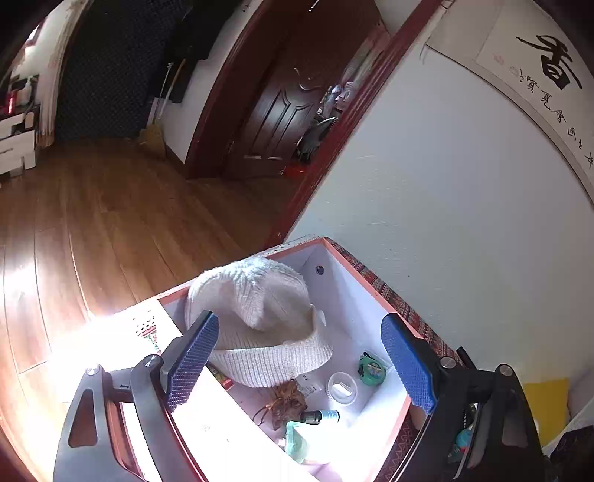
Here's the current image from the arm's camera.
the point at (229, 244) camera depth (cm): 123
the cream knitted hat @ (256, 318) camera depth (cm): 28
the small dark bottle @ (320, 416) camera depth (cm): 30
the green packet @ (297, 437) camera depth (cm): 27
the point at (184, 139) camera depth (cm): 137
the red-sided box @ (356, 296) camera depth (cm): 47
